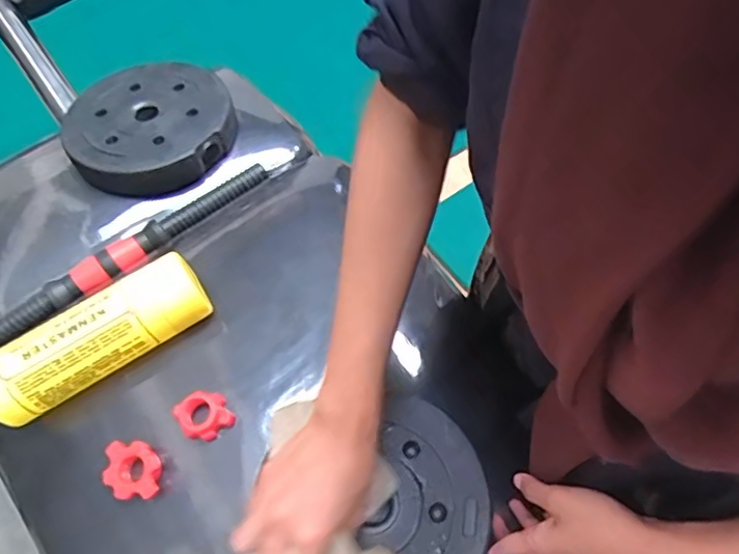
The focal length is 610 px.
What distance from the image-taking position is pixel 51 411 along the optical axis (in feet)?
1.773

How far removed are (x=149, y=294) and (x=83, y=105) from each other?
0.286 m

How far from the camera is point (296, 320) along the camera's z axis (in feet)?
1.844

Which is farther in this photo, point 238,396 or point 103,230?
point 103,230

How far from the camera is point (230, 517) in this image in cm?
51.9

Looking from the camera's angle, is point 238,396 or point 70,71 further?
point 70,71

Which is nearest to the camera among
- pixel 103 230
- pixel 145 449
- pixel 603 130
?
pixel 603 130

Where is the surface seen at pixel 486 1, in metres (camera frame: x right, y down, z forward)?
(0.049, -0.115, 0.252)

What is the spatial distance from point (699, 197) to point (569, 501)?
0.962ft

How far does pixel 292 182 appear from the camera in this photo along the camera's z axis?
27.25 inches

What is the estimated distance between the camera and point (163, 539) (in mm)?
514

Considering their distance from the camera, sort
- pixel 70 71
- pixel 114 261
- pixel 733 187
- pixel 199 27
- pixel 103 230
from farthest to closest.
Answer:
1. pixel 199 27
2. pixel 70 71
3. pixel 103 230
4. pixel 114 261
5. pixel 733 187

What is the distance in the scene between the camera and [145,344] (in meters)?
0.542

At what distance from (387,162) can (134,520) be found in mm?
373

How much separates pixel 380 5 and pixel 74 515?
0.471 meters

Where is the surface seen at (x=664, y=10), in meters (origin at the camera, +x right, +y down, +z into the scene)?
(0.075, -0.068, 0.152)

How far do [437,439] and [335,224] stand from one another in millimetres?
244

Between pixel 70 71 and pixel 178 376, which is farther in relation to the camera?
pixel 70 71

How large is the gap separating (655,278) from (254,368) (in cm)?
41.6

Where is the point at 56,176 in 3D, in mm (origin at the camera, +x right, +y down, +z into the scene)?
(-355, -114, 718)

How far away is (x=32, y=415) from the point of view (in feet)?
1.738

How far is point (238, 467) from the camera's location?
1.725 ft

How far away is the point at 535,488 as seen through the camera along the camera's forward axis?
0.425 meters
